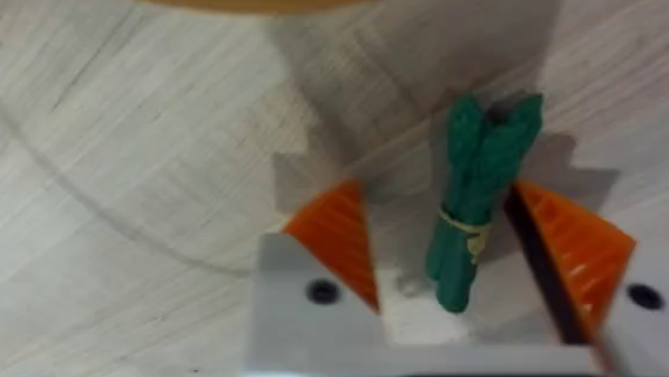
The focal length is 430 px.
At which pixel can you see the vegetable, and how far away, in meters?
[475,199], 0.176 meters

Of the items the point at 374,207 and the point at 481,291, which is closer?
the point at 374,207

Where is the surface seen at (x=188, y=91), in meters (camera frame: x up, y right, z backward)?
(0.040, -0.061, -0.178)

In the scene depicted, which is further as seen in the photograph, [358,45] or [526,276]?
[526,276]

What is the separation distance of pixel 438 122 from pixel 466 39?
3.4 cm

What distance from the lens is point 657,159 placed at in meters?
0.184

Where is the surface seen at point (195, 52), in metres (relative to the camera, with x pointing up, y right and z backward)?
(0.054, -0.055, -0.170)

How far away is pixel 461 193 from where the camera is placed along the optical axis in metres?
0.181

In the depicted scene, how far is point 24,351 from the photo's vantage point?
0.831 feet

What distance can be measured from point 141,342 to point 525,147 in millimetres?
228

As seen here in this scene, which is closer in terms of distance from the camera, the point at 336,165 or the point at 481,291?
the point at 336,165

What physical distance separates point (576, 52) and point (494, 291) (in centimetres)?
11.9

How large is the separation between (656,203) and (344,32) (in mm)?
159

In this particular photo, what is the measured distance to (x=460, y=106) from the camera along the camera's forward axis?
0.169 metres

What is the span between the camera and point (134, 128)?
18.6cm

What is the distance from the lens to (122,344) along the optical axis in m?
0.247

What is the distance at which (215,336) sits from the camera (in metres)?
0.242

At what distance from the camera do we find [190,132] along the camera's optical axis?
18.5cm
